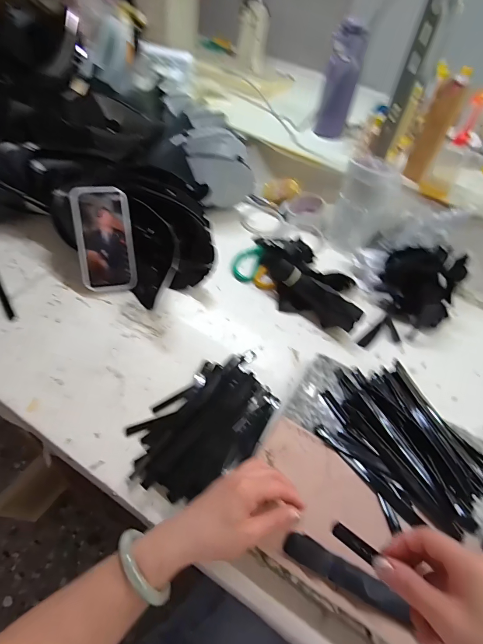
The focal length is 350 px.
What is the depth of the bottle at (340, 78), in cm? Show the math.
Edge pixels: (355, 19), (328, 139)
Actual size across the line of sight ≈ 28.2 cm
Size in the image = √((355 - 328)² + (139 - 19)²) = 123 px
Depth = focal length × actual size / size in the image = 350 × 28.2 / 123 = 80.2 cm
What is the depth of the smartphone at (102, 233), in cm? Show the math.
Edge pixels: (95, 186), (108, 291)
Actual size across the line of sight ≈ 18.1 cm
Size in the image = √((108 - 95)² + (291 - 186)²) = 106 px
Depth = focal length × actual size / size in the image = 350 × 18.1 / 106 = 59.8 cm
